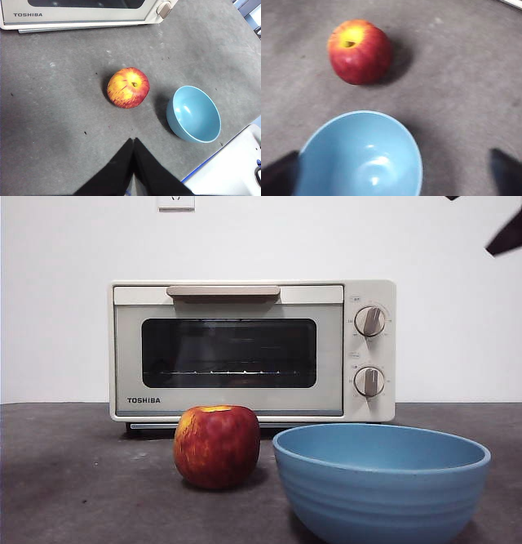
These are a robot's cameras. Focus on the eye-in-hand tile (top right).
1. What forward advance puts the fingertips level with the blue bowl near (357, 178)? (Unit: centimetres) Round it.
16cm.
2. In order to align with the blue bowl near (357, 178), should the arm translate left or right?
Left.
